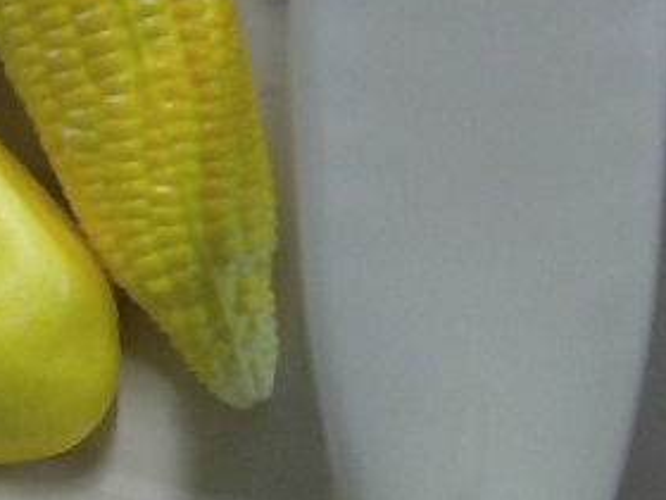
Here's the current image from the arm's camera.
Query: what depth is the point at (x=576, y=322) at
Report lengths in inches. Answer in JSON.
Result: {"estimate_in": 4.6}
Query: How far is the point at (x=91, y=358) from where the picture was taken (inches)? Answer in JSON.
Result: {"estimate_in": 9.0}
Query: Please compute the straight-line distance between the point at (x=91, y=358) and the point at (x=329, y=239). Report lengths in inches. Answer in JSON.
Result: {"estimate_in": 4.8}
